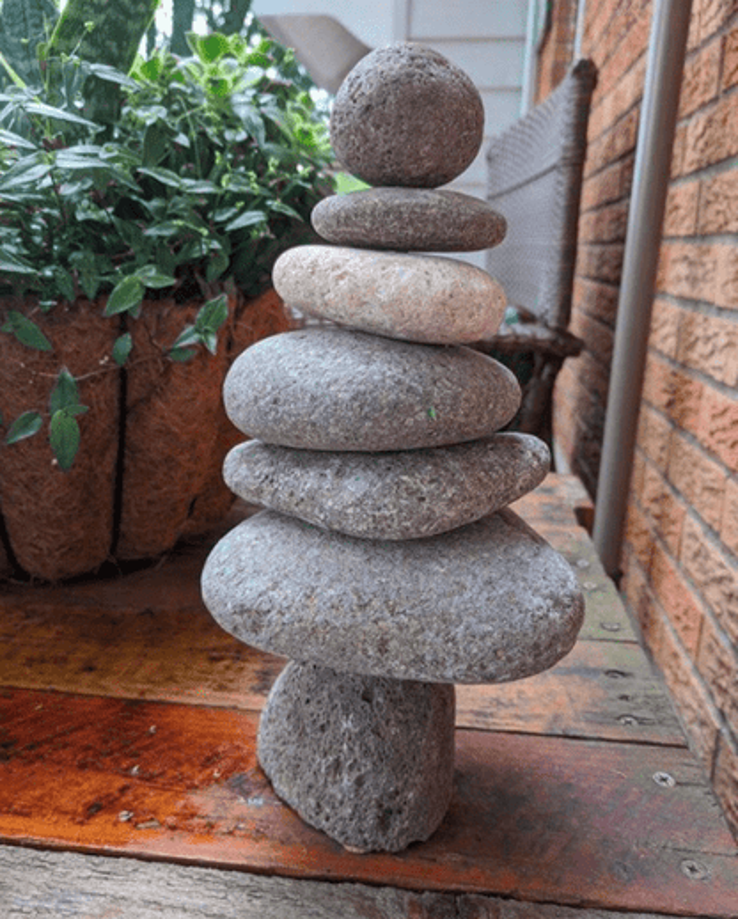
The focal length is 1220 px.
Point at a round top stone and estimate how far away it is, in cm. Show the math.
Position in the image: (407, 117)
Edge pixels: (332, 116), (483, 121)
Apparent span = sqrt((483 - 332)^2 + (121 - 116)^2) = 151 px
Real span ≈ 7.4 cm
Distance = focal length * real span / apparent span = 1220 * 7.4 / 151 = 59.8 cm
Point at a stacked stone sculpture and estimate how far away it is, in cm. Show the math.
Position in the image: (387, 478)
Edge pixels: (373, 847), (401, 45)
Apparent span = sqrt((401 - 373)^2 + (847 - 45)^2) = 802 px
Real span ≈ 39.7 cm
Distance = focal length * real span / apparent span = 1220 * 39.7 / 802 = 60.4 cm
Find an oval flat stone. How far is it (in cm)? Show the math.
Position in the image: (398, 598)
Edge pixels: (203, 584), (582, 612)
Apparent span = sqrt((582 - 203)^2 + (612 - 584)^2) = 380 px
Real span ≈ 18.5 cm
Distance = focal length * real span / apparent span = 1220 * 18.5 / 380 = 59.4 cm
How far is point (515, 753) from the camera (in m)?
0.699
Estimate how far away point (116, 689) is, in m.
0.740
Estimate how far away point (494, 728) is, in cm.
72.3
